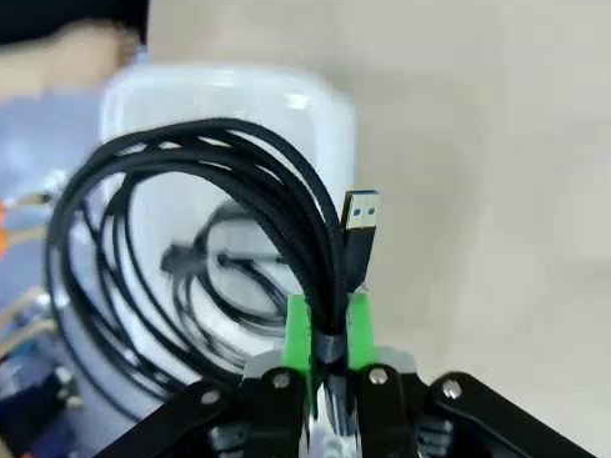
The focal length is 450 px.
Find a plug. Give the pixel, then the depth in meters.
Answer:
(361, 224), 0.143 meters

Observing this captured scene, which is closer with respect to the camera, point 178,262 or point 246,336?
point 178,262

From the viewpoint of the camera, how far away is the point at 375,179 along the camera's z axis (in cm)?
39.5

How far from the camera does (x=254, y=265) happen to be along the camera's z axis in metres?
0.385

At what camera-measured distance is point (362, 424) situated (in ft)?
0.296

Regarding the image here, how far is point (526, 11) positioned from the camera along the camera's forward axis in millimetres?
296

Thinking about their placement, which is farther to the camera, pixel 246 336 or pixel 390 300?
pixel 246 336

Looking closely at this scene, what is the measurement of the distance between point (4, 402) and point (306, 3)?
293.9cm

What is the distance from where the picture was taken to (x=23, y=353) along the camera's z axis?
267.3 centimetres

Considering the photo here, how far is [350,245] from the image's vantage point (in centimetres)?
14.4

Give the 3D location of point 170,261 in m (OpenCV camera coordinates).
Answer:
(-0.132, 0.032, 0.430)

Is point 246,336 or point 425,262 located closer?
point 425,262

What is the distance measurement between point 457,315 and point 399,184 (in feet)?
0.444

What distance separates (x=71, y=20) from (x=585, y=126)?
59.4 centimetres

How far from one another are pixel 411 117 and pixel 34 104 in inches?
87.81

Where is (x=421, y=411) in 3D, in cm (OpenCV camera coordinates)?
(2.8, 4.5, 10.1)

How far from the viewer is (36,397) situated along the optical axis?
2.420 meters

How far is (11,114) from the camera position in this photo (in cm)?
206.6
